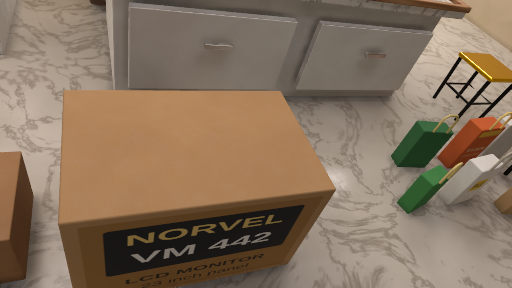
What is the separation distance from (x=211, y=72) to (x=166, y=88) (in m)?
0.27

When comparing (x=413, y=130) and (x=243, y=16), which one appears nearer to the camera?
(x=243, y=16)

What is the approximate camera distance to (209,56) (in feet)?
6.55

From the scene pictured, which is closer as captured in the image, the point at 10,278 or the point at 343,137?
the point at 10,278

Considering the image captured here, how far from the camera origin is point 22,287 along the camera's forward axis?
1278 mm

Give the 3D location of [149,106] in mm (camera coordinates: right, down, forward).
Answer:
(-384, -135, 1294)

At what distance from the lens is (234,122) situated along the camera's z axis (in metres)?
1.35

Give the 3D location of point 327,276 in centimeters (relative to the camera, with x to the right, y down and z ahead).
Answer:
(32.2, 59.6, 161.4)

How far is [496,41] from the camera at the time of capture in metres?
4.61

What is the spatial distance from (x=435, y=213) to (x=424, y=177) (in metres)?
0.34

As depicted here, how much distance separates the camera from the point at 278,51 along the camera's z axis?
2.12m

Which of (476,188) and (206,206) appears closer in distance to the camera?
(206,206)

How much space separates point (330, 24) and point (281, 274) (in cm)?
142.0

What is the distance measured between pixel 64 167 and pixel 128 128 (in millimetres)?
240

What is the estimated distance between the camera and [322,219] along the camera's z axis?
6.029ft

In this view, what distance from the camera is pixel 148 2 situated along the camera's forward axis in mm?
1757

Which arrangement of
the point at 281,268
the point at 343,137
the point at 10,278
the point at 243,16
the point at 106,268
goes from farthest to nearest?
the point at 343,137, the point at 243,16, the point at 281,268, the point at 10,278, the point at 106,268

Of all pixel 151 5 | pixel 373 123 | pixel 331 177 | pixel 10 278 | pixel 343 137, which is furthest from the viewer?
pixel 373 123

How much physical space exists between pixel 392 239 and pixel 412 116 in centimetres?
126.3

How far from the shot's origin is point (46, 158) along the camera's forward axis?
1.68 metres

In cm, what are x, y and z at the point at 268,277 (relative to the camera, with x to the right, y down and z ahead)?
(5.4, 57.3, 154.0)

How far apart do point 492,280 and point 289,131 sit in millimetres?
1385

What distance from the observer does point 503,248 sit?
2017mm
